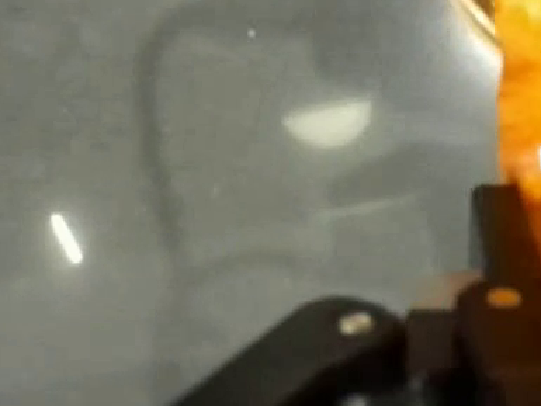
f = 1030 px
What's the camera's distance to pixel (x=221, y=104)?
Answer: 31.4 centimetres
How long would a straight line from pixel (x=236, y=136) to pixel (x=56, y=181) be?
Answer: 6.1 centimetres
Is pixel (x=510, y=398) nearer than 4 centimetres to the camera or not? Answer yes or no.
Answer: no
